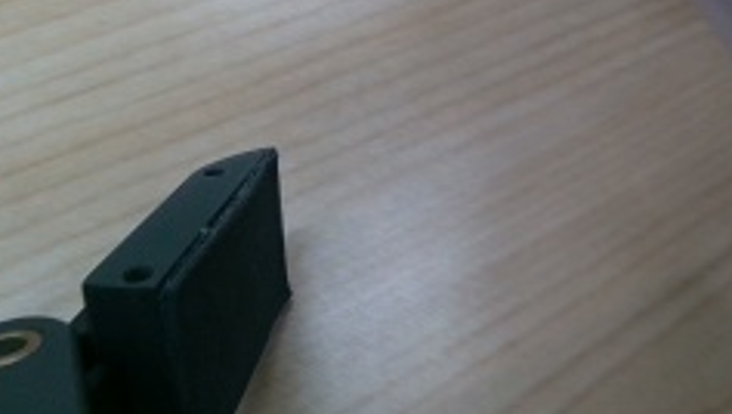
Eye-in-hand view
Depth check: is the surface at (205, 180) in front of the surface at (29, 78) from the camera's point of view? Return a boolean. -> True
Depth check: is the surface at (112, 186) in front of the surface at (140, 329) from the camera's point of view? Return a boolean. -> False
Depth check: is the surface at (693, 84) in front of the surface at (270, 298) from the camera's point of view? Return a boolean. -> False
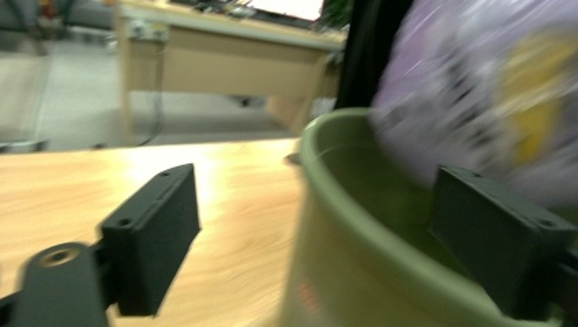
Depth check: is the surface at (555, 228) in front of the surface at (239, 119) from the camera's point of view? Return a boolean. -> True
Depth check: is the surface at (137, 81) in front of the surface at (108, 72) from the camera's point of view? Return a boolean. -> True
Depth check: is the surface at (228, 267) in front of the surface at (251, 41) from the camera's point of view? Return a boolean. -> True
